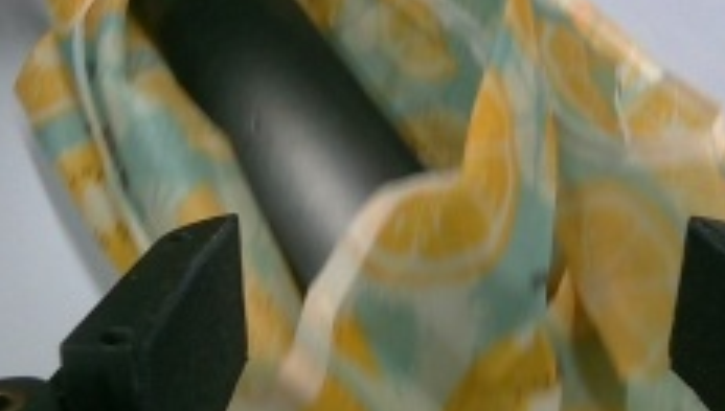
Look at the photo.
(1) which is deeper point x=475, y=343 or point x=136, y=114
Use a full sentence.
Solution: Of point x=475, y=343 and point x=136, y=114, the one sitting further away is point x=136, y=114.
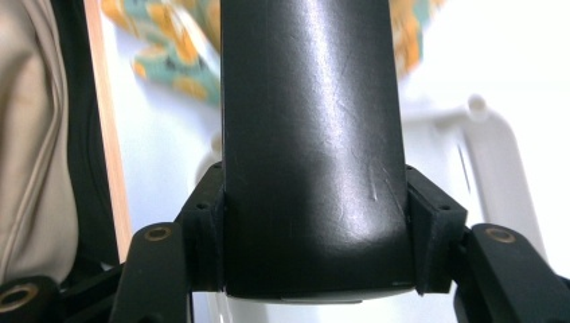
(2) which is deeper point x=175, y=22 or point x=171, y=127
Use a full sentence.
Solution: Of point x=175, y=22 and point x=171, y=127, the one sitting further away is point x=171, y=127.
